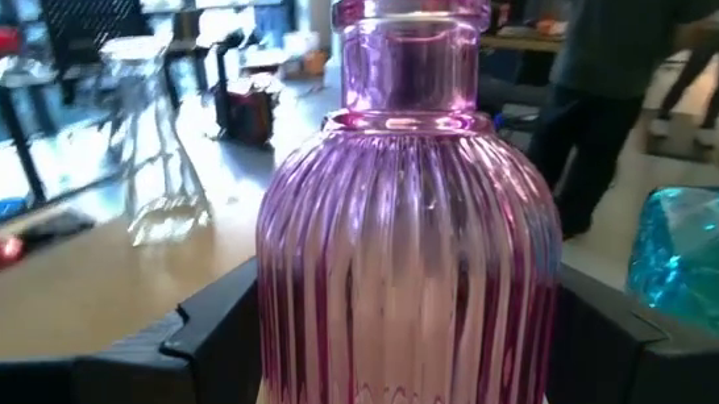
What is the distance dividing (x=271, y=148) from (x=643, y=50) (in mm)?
2336

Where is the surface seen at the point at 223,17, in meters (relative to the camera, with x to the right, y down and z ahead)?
(-1.433, -1.937, 4.416)

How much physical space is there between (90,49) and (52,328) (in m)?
2.056

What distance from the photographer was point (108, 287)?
25.5 centimetres

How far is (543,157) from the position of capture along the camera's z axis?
2.105 meters

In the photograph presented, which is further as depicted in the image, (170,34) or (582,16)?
(170,34)

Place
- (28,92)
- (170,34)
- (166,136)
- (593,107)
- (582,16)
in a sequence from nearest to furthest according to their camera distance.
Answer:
(166,136) → (582,16) → (593,107) → (170,34) → (28,92)

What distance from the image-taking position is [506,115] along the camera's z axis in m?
2.836

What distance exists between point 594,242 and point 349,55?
2397 mm

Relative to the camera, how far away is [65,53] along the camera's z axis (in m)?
1.763

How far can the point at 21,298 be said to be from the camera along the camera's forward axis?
24.5cm

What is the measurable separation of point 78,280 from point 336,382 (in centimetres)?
25.9

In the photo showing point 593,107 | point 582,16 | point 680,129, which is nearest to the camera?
point 582,16

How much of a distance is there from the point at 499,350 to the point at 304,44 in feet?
18.039

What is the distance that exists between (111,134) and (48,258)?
3.349 meters

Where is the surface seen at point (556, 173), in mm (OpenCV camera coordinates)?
(985, -145, 2145)

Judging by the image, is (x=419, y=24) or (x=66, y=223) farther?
(x=66, y=223)

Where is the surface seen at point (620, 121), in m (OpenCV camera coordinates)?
(1.110, -0.341, 1.815)

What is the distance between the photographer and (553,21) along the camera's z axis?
2.754 meters

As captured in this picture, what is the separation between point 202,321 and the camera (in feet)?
0.221

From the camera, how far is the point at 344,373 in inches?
2.66

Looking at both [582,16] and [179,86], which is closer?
[582,16]

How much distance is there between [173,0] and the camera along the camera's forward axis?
3790 millimetres
